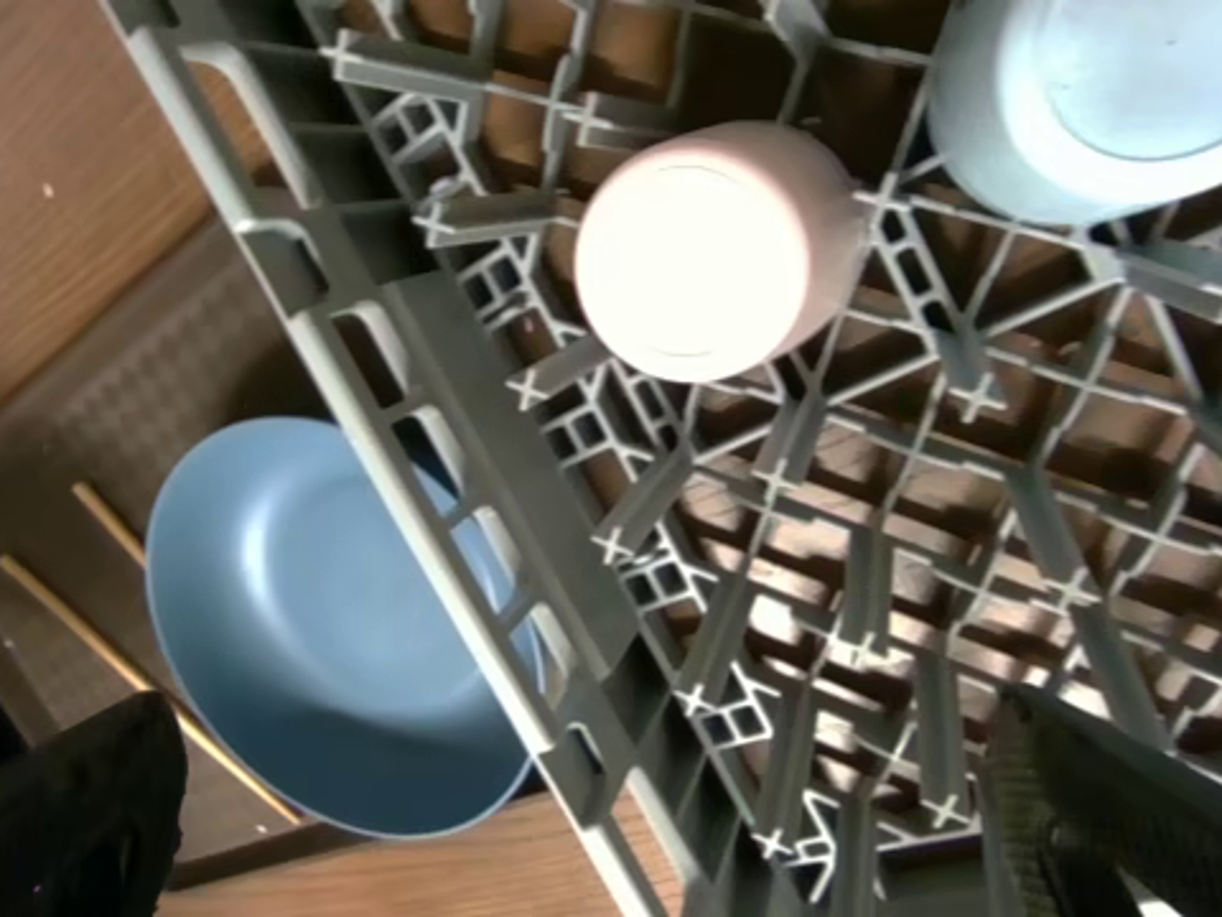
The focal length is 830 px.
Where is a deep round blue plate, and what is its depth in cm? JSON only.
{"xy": [309, 638], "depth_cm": 42.2}
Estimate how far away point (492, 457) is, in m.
0.298
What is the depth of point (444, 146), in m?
0.311
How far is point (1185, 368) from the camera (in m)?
0.241
